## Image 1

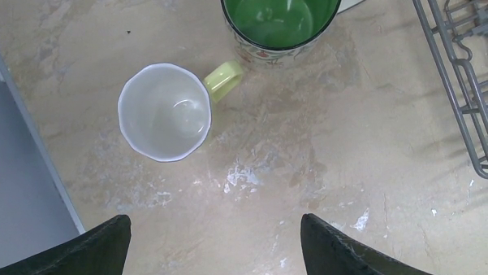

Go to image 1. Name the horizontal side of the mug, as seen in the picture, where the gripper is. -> right
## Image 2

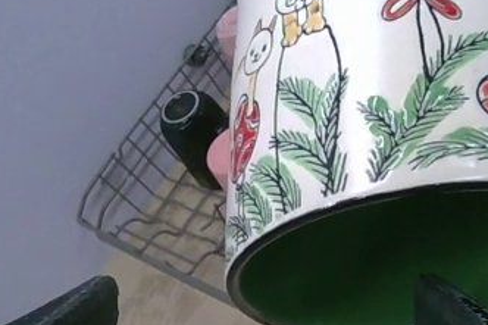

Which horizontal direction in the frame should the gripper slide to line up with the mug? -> right
